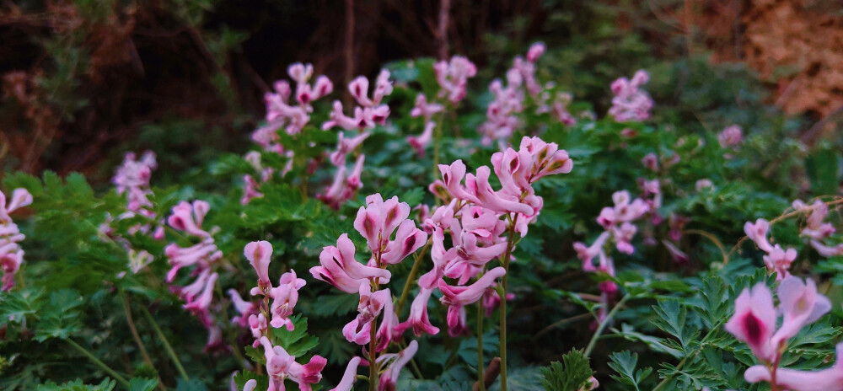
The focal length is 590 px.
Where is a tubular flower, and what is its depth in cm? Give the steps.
Position in the image: (346, 267)
Edges: (319, 259), (388, 281)
Span in the image = √((388 - 319)² + (281 - 259)²) = 72 px
True span ≈ 1.9 cm
Distance = focal length × true span / span in the image = 590 × 1.9 / 72 = 15.6 cm
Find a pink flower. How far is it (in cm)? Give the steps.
Position in the image: (754, 321)
Edges: (752, 288), (759, 358)
Span in the image = √((759 - 752)² + (358 - 288)²) = 70 px
True span ≈ 1.4 cm
Distance = focal length × true span / span in the image = 590 × 1.4 / 70 = 11.8 cm
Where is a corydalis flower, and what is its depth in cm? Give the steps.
Position in the image: (765, 315)
Edges: (734, 335), (818, 293)
Span in the image = √((818 - 734)² + (335 - 293)²) = 94 px
True span ≈ 1.9 cm
Distance = focal length × true span / span in the image = 590 × 1.9 / 94 = 11.9 cm
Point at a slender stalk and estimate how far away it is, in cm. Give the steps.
Position in the image: (166, 344)
Edges: (142, 306), (187, 379)
Span in the image = √((187 - 142)² + (379 - 306)²) = 86 px
True span ≈ 3.5 cm
Distance = focal length × true span / span in the image = 590 × 3.5 / 86 = 24.0 cm
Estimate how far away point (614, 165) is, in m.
0.346
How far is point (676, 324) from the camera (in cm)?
18.4
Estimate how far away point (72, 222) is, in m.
0.272
